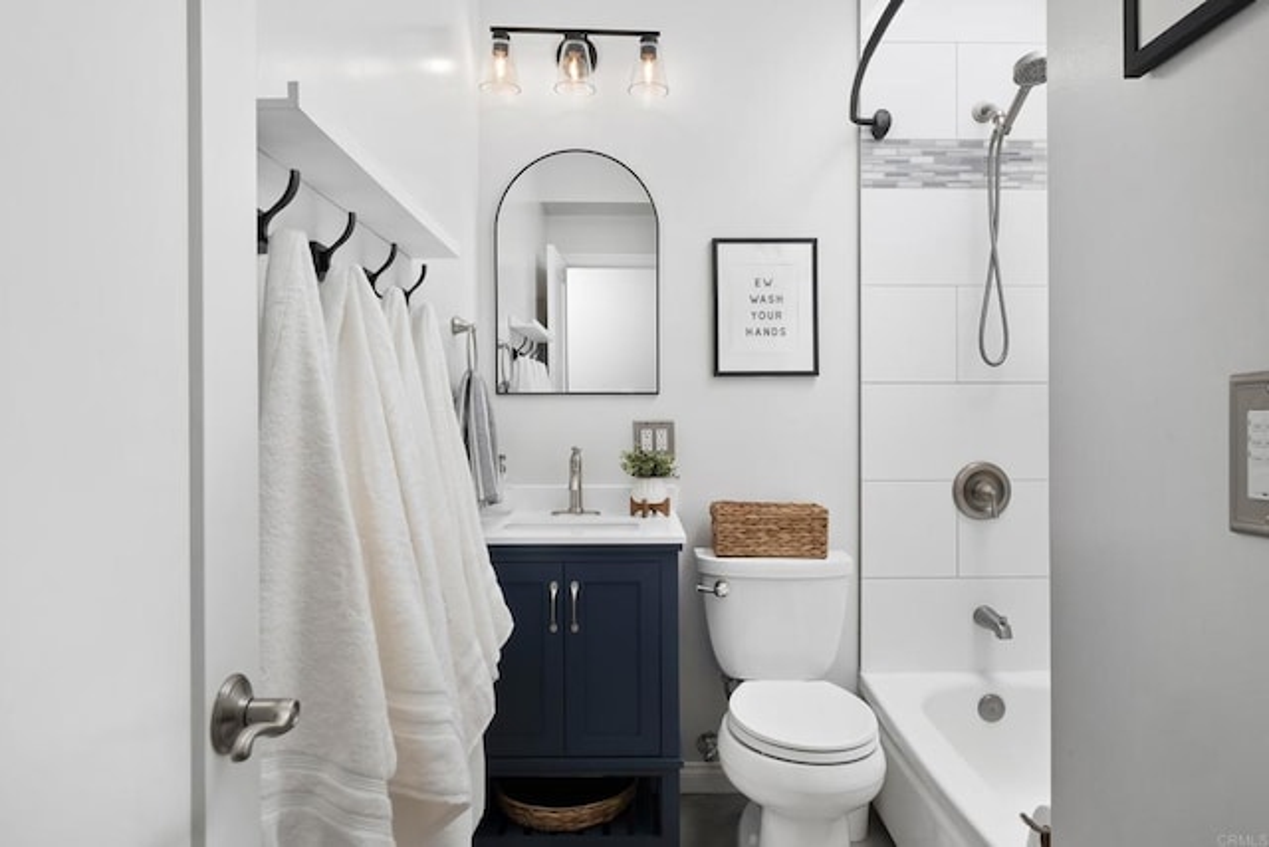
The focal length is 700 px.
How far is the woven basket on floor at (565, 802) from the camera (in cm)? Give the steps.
Edge pixels: (496, 798), (633, 797)
Physical size ≈ 35.7 cm
Apparent size = sqrt((633 - 496)^2 + (798 - 797)^2) = 137 px
Depth = focal length * physical size / apparent size = 700 * 35.7 / 137 = 182.4 cm
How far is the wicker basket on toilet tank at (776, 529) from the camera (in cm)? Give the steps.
Edge pixels: (710, 529), (829, 530)
Physical size ≈ 35.4 cm
Apparent size = sqrt((829 - 710)^2 + (530 - 529)^2) = 119 px
Depth = focal length * physical size / apparent size = 700 * 35.4 / 119 = 208.2 cm
